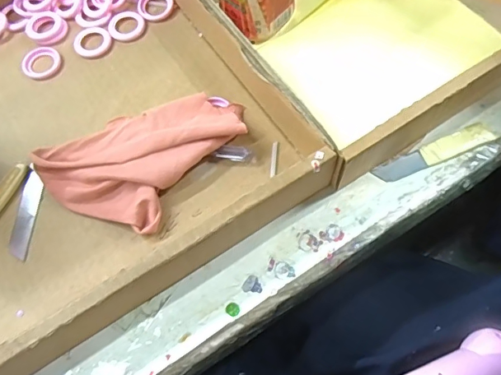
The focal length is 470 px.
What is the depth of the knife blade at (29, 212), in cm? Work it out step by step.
Opposite edges: (37, 173), (15, 257)
Physical span ≈ 7.5 cm
Span in the image = √((37 - 15)² + (257 - 173)²) = 87 px
Depth = focal length · physical span / span in the image = 470 · 7.5 / 87 = 40.5 cm
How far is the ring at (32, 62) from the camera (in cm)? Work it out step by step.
Opposite edges: (21, 63), (61, 63)
Physical span ≈ 4.0 cm
Span in the image = 61 - 21 = 40 px
Depth = focal length · physical span / span in the image = 470 · 4.0 / 40 = 47.0 cm
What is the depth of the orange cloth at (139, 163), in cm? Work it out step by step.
Opposite edges: (57, 201), (246, 127)
Physical span ≈ 17.5 cm
Span in the image = √((246 - 57)² + (201 - 127)²) = 203 px
Depth = focal length · physical span / span in the image = 470 · 17.5 / 203 = 40.5 cm
